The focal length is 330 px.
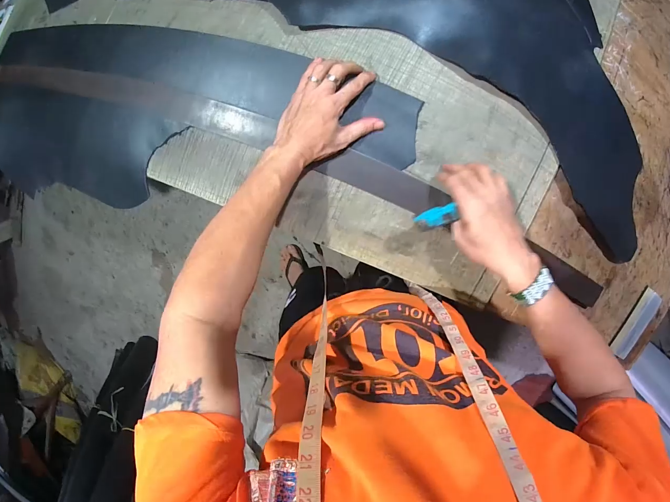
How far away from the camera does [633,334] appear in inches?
19.13

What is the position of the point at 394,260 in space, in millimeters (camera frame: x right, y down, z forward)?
(90, 15, 483)

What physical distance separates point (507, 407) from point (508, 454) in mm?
53

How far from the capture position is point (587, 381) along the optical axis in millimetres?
256

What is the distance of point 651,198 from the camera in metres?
0.43

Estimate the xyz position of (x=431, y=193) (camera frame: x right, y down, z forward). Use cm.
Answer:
(13.8, -8.6, 44.9)

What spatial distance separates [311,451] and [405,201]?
35.7 centimetres

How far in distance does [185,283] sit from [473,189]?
1.084ft

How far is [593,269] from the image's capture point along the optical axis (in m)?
0.48

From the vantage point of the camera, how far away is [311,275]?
140.7 cm

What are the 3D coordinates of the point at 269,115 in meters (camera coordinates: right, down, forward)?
(-0.098, -0.195, 0.433)

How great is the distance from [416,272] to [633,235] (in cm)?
48.8

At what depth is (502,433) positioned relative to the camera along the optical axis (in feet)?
0.58

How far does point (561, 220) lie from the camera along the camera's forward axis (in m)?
0.46

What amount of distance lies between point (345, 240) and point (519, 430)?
0.35 meters

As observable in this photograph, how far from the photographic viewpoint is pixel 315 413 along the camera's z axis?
21.5 cm

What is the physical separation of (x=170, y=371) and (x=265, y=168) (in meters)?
0.24

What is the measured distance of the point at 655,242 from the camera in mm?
457
